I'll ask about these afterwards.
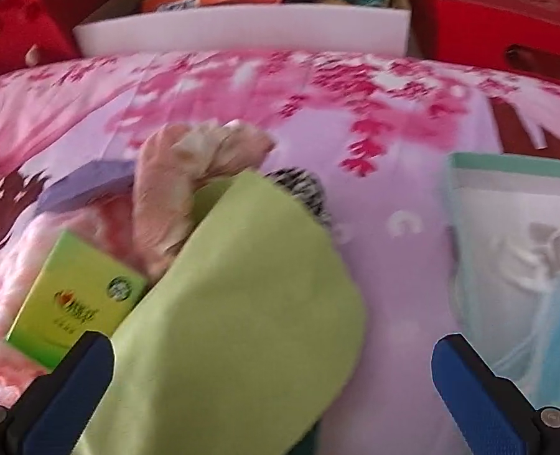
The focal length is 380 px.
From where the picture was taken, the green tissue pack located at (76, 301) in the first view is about 15.1 centimetres away.
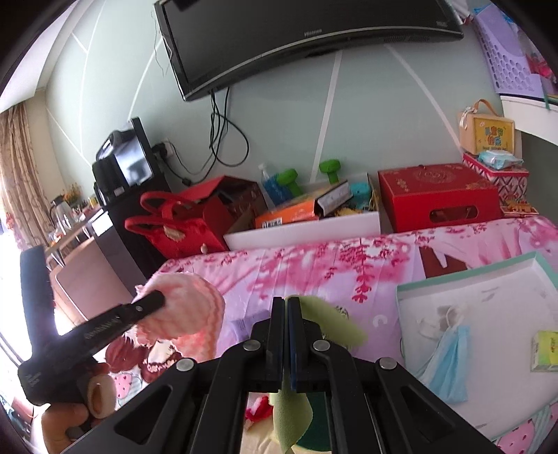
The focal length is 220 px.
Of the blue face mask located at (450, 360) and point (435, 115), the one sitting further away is point (435, 115).
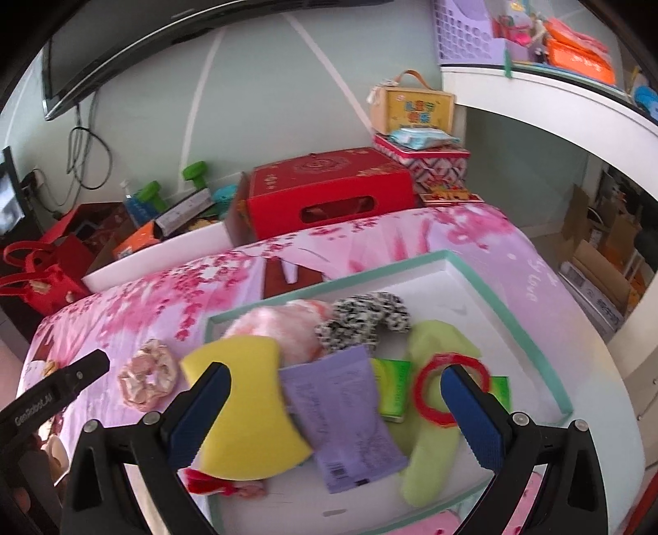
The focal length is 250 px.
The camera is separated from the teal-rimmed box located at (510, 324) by 19.8 centimetres.
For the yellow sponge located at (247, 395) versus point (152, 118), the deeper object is point (152, 118).
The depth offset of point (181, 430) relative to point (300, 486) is -8.8 centimetres.
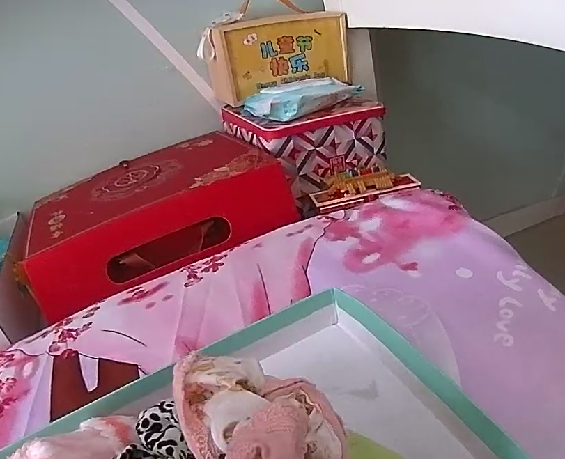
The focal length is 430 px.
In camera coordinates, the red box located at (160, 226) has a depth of 47.7 centimetres.
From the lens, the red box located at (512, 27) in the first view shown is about 34.4 centimetres away.
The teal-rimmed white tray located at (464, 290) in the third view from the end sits 22.2 centimetres from the camera.
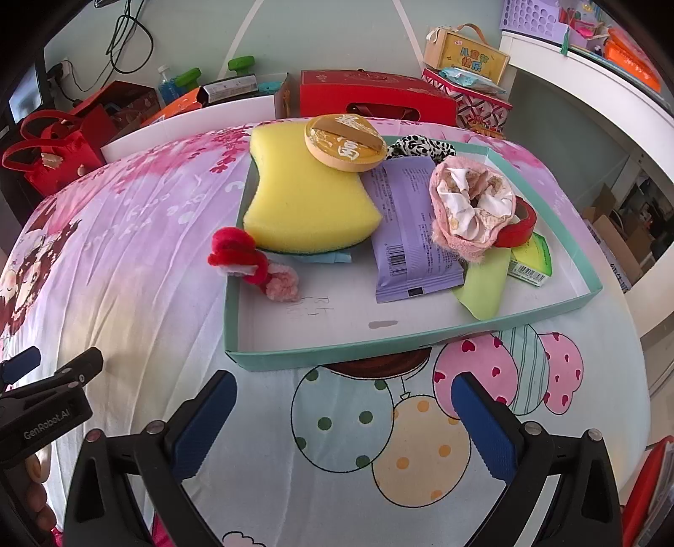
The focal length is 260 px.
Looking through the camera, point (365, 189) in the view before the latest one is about 58.7 centimetres away.
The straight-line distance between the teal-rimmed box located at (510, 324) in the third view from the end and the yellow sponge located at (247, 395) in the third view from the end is 23.3 centimetres.
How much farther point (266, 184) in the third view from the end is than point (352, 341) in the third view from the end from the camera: 27.6 centimetres.
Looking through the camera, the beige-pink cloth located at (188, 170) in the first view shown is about 17.2 centimetres away.
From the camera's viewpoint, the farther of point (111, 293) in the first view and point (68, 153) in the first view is point (68, 153) in the first view.
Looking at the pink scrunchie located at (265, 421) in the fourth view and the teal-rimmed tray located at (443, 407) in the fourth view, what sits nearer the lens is the pink scrunchie.
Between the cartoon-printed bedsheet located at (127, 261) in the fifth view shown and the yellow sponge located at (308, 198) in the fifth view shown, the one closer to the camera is the yellow sponge.
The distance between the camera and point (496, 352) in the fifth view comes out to 14.6 centimetres.
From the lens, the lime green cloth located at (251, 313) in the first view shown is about 14.0 centimetres away.
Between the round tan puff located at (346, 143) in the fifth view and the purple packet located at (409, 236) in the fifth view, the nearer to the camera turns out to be the round tan puff.
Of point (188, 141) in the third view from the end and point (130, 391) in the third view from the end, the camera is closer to point (130, 391) in the third view from the end.
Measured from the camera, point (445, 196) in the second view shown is 39.0 centimetres away.
